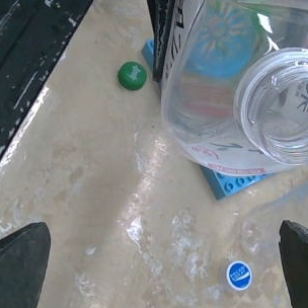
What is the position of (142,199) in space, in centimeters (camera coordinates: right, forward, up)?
(-1.1, 39.6, -4.5)

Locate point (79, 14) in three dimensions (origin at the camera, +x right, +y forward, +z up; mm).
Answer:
(-80, 445, 150)

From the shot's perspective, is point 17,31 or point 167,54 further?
point 17,31

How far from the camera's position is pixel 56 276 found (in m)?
0.344

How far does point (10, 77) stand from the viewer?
391 mm

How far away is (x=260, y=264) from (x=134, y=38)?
28.6 centimetres

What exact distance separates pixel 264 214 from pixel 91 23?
283 mm

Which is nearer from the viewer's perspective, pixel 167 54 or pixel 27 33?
pixel 167 54

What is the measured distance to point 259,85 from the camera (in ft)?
0.368

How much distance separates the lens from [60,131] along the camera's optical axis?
393 mm

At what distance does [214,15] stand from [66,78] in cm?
30.1

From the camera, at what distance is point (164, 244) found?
0.386 metres

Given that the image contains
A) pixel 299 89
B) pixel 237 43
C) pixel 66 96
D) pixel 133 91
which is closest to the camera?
pixel 299 89

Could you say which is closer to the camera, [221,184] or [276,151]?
[276,151]

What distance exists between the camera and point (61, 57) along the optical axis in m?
0.421

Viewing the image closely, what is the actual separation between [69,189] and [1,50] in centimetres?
15.2

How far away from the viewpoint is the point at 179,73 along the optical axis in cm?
14.8

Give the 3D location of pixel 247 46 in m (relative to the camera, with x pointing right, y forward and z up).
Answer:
(0.031, 0.134, 0.036)

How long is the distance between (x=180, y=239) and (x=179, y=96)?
266 millimetres

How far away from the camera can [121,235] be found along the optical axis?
1.232 feet

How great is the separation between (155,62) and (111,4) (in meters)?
0.270

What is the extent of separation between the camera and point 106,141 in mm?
405

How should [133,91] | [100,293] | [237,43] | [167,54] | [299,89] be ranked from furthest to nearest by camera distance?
[133,91] > [100,293] > [167,54] > [237,43] > [299,89]
